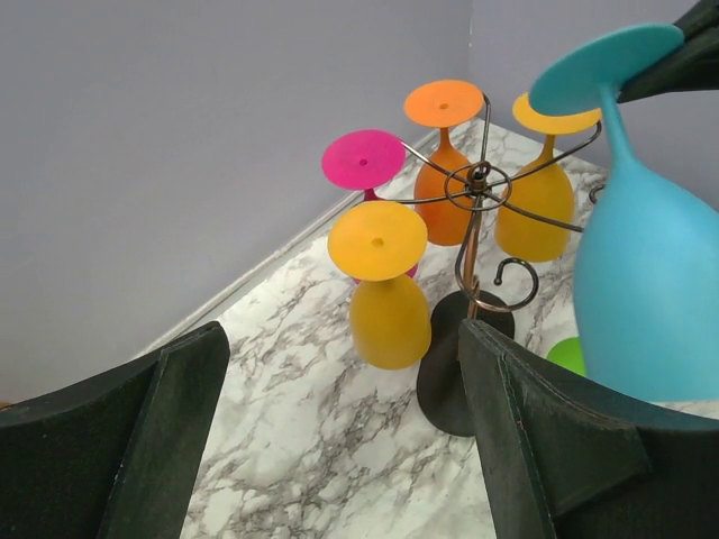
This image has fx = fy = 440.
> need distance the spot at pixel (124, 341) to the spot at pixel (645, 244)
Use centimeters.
around 70.6 centimeters
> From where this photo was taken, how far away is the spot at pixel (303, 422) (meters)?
around 0.603 meters
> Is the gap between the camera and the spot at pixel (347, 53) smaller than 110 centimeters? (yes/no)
yes
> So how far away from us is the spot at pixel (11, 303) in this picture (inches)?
around 21.0 inches
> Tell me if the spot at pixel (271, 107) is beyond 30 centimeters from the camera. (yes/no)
yes
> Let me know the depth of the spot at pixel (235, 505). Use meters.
around 0.549 meters
